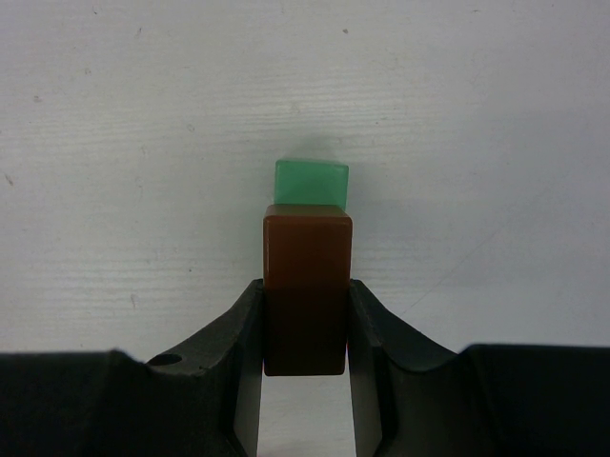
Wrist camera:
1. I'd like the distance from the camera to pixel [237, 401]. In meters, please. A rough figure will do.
0.08
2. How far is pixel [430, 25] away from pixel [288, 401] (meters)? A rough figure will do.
0.20
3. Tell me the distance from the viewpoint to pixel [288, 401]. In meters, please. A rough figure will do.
0.20
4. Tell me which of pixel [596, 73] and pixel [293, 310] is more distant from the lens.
pixel [596, 73]
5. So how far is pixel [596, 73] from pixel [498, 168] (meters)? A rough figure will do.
0.06
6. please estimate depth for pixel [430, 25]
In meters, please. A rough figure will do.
0.16
